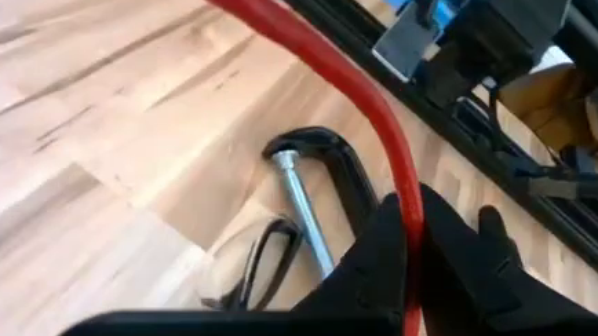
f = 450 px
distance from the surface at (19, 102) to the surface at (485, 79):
38.1 cm
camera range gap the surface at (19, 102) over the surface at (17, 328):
5.3 cm
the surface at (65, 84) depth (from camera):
28.2 cm
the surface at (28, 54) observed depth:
28.1 cm
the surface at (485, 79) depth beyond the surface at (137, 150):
14.5 cm
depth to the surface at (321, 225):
32.2 cm
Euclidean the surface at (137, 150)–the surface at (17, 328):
10.9 cm
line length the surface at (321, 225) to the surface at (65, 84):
18.4 cm
